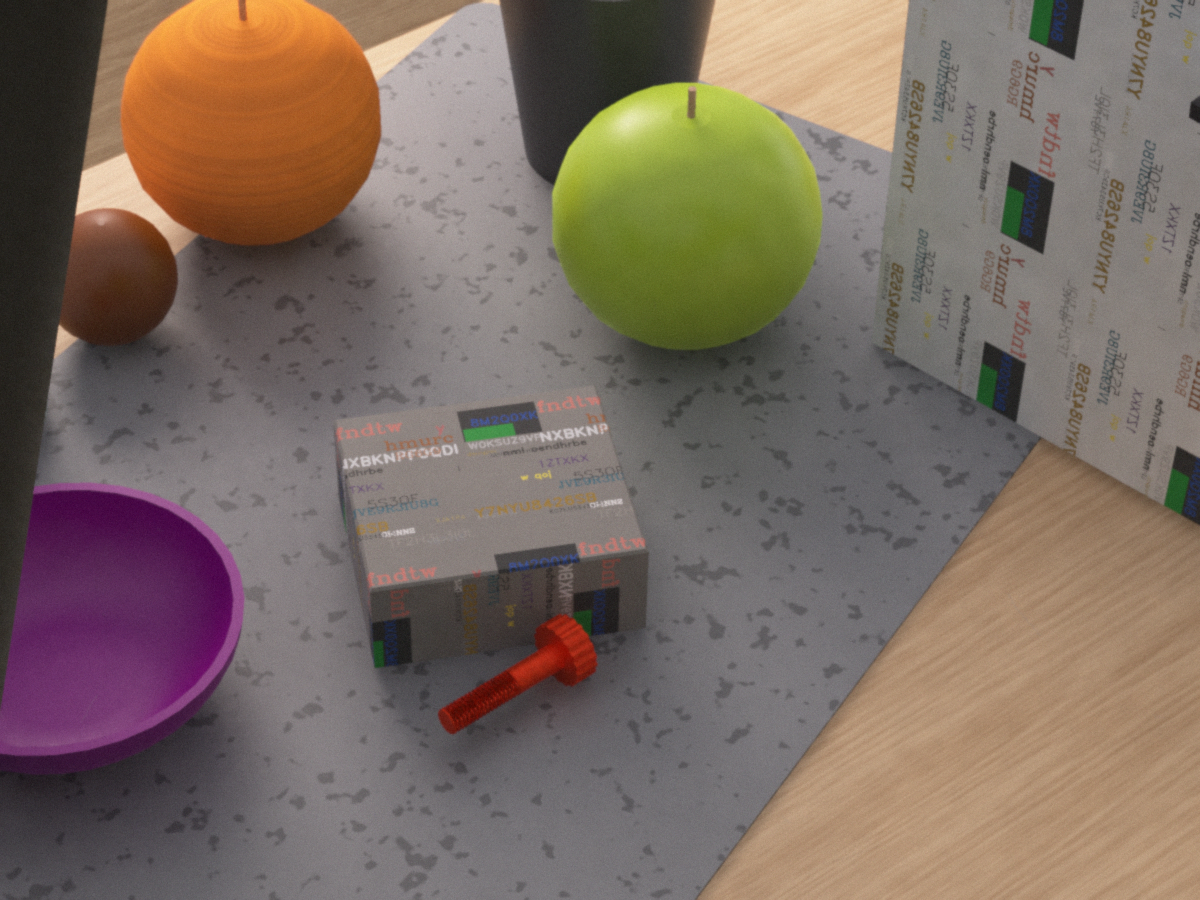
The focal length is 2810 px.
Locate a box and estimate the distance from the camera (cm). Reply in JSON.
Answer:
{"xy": [488, 524], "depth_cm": 78.2}

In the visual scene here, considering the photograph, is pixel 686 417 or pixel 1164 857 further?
pixel 686 417

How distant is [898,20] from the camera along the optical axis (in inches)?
40.16

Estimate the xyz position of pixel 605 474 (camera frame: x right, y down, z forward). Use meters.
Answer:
(0.002, 0.007, 0.797)

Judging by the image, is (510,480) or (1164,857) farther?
(510,480)

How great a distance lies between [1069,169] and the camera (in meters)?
0.791

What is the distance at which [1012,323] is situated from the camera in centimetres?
84.0

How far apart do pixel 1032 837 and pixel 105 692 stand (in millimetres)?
255

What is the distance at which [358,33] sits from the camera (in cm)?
242.0

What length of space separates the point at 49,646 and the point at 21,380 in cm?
38.9

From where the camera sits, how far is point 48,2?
36.7 centimetres

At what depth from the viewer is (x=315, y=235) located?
3.030 ft

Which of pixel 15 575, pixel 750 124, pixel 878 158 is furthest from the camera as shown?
pixel 878 158

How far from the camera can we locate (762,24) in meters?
1.017

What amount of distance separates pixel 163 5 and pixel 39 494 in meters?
1.715

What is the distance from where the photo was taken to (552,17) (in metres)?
0.884

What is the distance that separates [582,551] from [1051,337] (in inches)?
6.36

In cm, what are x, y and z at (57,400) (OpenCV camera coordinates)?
(-16.7, -1.5, 86.4)
